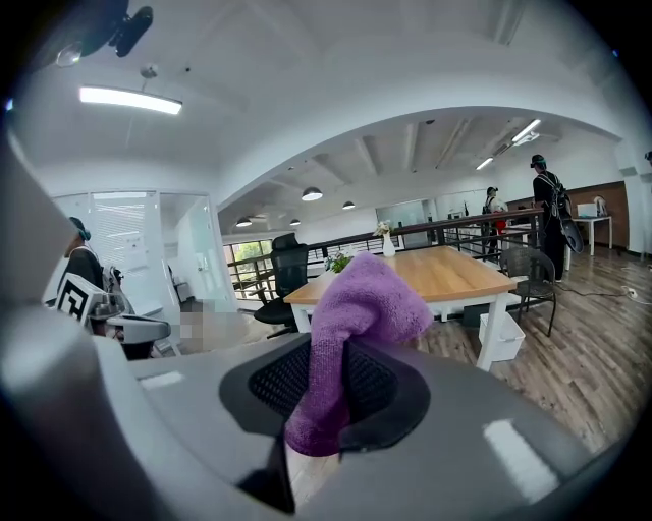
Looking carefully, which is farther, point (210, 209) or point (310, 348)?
point (210, 209)

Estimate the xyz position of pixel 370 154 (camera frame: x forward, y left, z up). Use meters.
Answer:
(4.506, -1.419, 3.448)

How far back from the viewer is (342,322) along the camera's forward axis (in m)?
0.096

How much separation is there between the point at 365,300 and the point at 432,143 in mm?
5818

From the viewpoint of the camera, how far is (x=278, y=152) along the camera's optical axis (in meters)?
1.874

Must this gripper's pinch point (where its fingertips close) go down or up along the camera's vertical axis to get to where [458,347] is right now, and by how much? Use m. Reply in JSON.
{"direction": "down", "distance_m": 0.688}

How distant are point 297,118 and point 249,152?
3.462ft

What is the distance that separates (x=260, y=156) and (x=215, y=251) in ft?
6.201

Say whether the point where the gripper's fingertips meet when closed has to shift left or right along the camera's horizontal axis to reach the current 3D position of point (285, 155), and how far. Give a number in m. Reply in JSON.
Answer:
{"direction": "left", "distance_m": 0.562}

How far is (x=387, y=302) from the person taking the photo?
0.101 m

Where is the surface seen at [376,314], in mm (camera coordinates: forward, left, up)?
(101, -34, -41)

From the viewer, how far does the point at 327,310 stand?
102mm

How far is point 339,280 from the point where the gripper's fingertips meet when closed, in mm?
39

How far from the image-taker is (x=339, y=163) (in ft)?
16.250

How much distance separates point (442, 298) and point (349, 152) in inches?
205.71

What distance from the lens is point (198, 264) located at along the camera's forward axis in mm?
2976

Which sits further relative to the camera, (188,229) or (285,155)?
(188,229)

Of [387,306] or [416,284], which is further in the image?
[416,284]

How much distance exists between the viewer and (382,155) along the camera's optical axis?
457.8cm

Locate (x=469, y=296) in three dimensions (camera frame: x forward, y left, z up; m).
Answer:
(0.427, -0.505, -0.143)

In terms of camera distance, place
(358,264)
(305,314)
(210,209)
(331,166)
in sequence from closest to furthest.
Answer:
(358,264) → (305,314) → (210,209) → (331,166)

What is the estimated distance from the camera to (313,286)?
906mm

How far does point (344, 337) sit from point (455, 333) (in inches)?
64.78

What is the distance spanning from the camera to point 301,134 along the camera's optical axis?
1.683m

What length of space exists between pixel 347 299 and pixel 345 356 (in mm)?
39

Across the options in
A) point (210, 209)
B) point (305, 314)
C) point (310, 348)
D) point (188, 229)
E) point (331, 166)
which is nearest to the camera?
point (310, 348)

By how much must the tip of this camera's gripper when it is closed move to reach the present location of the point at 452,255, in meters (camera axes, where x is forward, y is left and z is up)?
(0.753, -0.836, 0.059)
